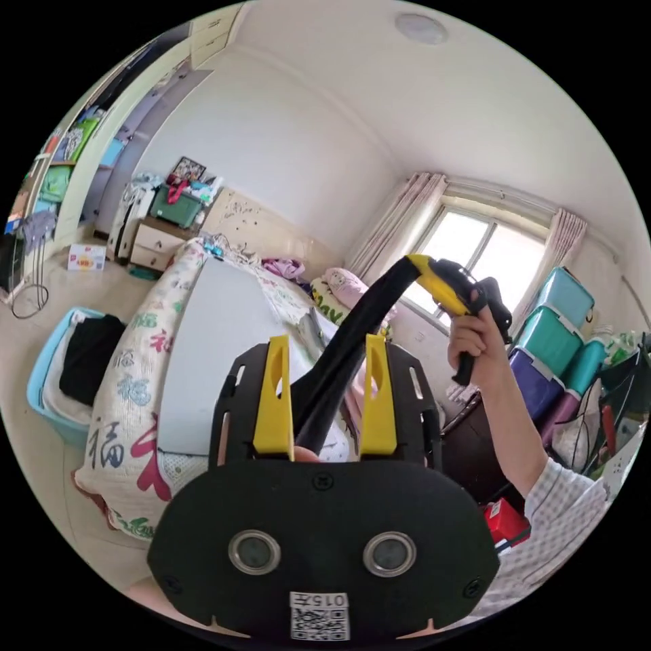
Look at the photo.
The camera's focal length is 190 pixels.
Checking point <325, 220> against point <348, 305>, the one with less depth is point <348, 305>.
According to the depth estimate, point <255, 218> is 1.83 m from the camera.
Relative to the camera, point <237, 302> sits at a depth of 0.87 m.
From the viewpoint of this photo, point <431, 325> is 1.75 m away.
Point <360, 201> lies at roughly 2.33 m from the camera.
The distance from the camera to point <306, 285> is 2.21 m.
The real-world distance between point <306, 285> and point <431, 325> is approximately 1.46 m.
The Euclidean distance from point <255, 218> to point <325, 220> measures 0.93 m.
